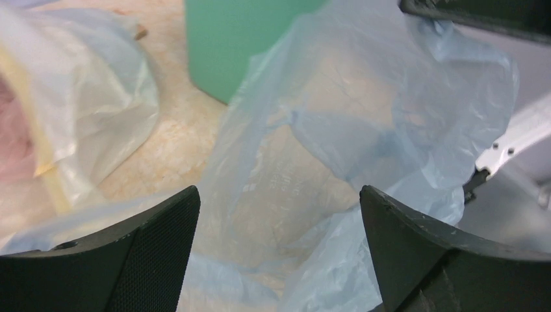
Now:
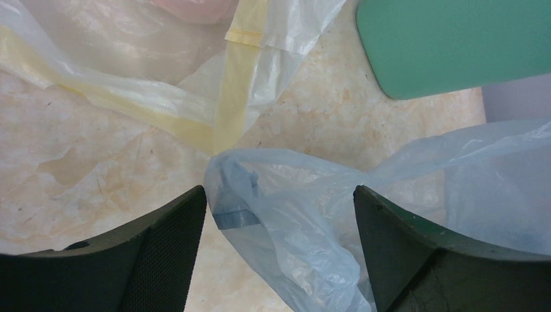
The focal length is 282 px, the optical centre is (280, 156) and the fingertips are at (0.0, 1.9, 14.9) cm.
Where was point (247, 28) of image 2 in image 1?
[44, 160]
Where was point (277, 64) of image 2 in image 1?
[70, 169]
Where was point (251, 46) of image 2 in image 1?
[50, 169]
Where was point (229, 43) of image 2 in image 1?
[40, 176]
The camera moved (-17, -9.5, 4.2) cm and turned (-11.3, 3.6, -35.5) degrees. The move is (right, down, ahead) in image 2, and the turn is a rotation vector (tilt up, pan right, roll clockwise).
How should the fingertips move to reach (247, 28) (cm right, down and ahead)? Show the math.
Same point in image 1: (44, 160)
Lens distortion: small
Without the rotation = (44, 160) rotated by (11.3, -3.6, 35.5) degrees = (60, -57)
Disparity in x = 60 − 247 = -187 px
Pixels from centre = 60 − 280 = -220 px
Depth = (focal length × move right − pixels from centre × move ahead) / disparity = (282 × (-17) − (-220) × 4.2) / (-187) = (-4794 − (-924)) / (-187) = -3870 / (-187) = 20.7 cm
Right of the camera = (x − centre x) × depth / focal length = (247 − 280) × 20.7 / 282 = -2.4 cm
Down from the camera = (y − centre y) × depth / focal length = (28 − 156) × 20.7 / 282 = -9.4 cm
From the fingertips = (right, down, depth) − fingertips = (-2.4, -9.4, 20.7) − (0.0, 1.9, 14.9) = (-2.4, -11.3, 5.8) cm
If I closed now, would that point be between the fingertips? no
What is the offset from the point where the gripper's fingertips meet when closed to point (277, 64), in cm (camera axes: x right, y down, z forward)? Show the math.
Same point in image 1: (70, 169)
Lens distortion: small
Without the rotation = (70, 169) rotated by (11.3, -3.6, 35.5) degrees = (82, -29)
Disparity in x = 82 − 277 = -195 px
Pixels from centre = 82 − 280 = -198 px
Depth = (focal length × move right − pixels from centre × move ahead) / disparity = (282 × (-17) − (-198) × 4.2) / (-195) = (-4794 − (-831.6)) / (-195) = -3962.4 / (-195) = 20.3 cm
Right of the camera = (x − centre x) × depth / focal length = (277 − 280) × 20.3 / 282 = -0.2 cm
Down from the camera = (y − centre y) × depth / focal length = (64 − 156) × 20.3 / 282 = -6.6 cm
From the fingertips = (right, down, depth) − fingertips = (-0.2, -6.6, 20.3) − (0.0, 1.9, 14.9) = (-0.2, -8.5, 5.4) cm
If I closed now, would that point be between the fingertips? no
